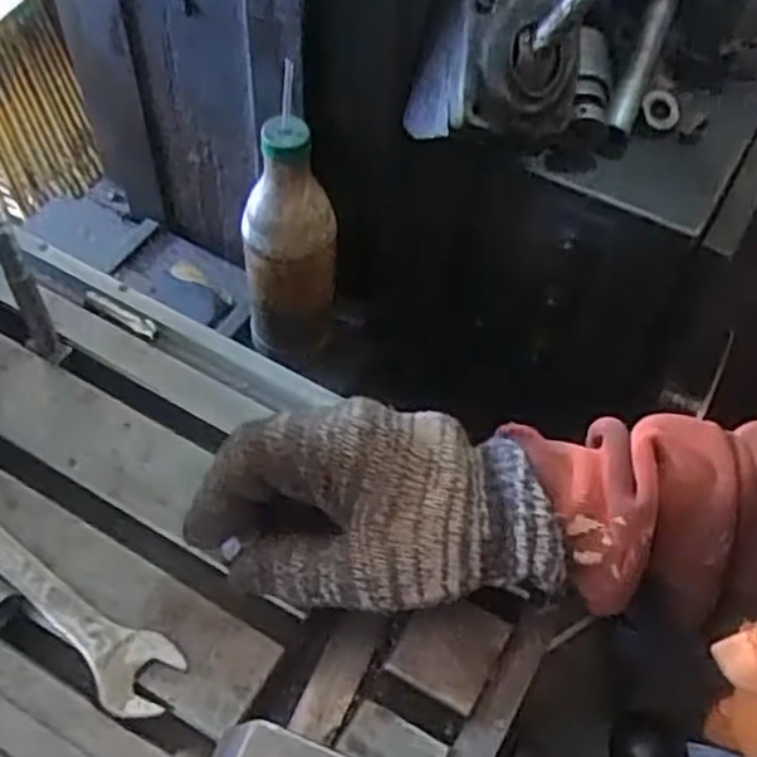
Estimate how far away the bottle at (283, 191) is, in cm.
59.3
